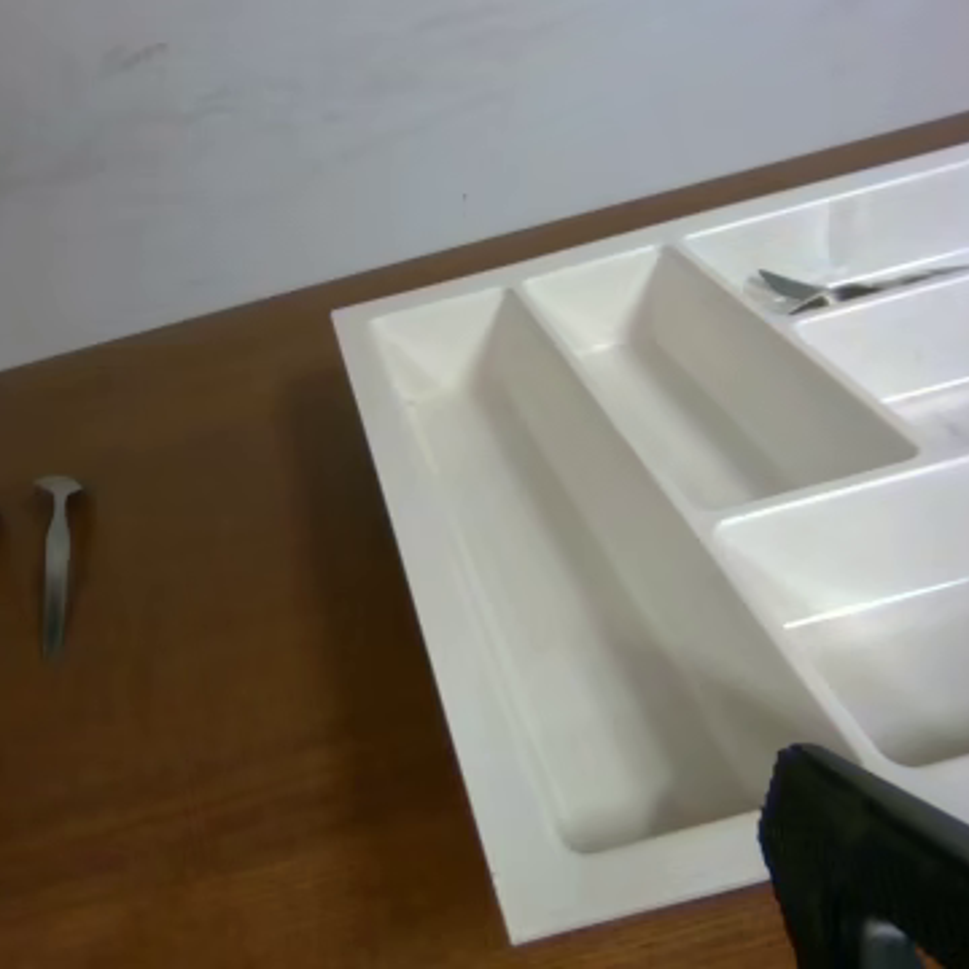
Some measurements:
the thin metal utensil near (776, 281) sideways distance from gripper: Right 218 mm
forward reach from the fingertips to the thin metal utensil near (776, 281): 386 mm
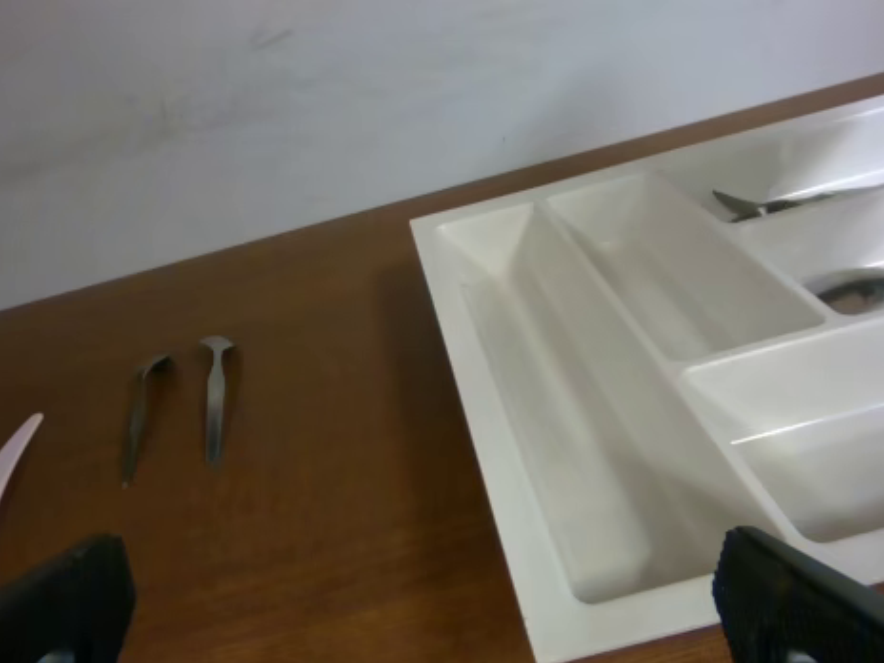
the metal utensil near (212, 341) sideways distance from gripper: Left 164 mm
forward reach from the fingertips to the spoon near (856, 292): 255 mm
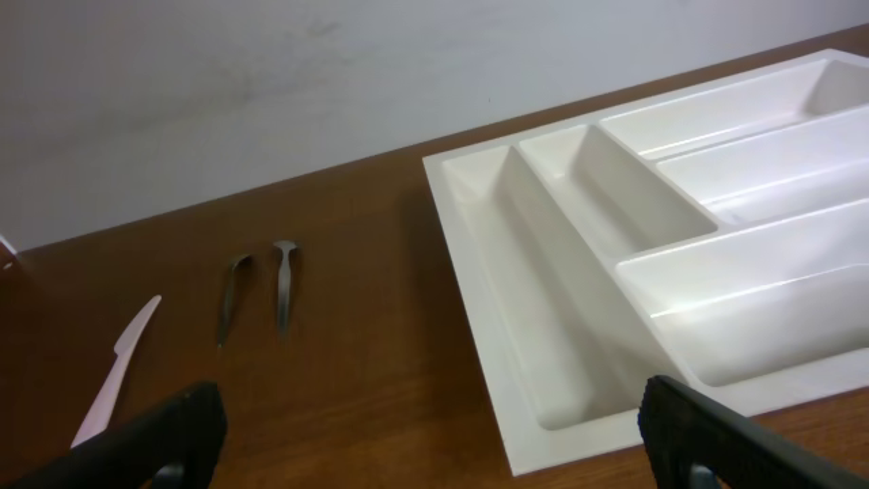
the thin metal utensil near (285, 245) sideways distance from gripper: Left 162 mm
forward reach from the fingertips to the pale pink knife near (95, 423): 167 mm
